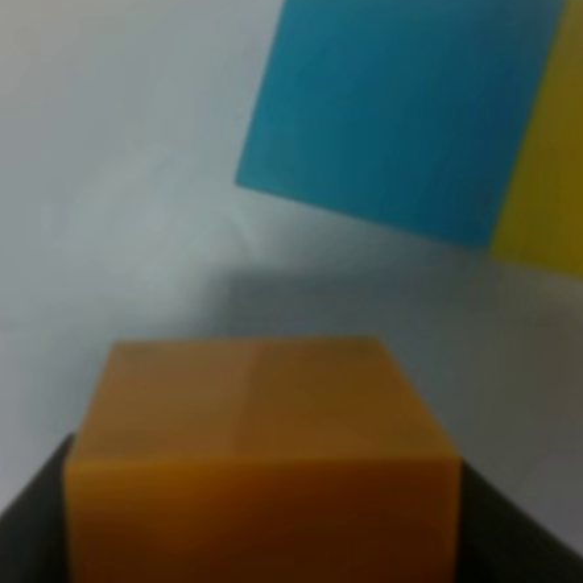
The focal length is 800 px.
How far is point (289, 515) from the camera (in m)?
0.09
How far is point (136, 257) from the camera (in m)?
0.17
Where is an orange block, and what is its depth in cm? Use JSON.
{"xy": [228, 460], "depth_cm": 9.1}
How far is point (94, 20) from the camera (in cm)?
17.1
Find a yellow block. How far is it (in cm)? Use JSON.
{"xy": [566, 220], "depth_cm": 15.8}
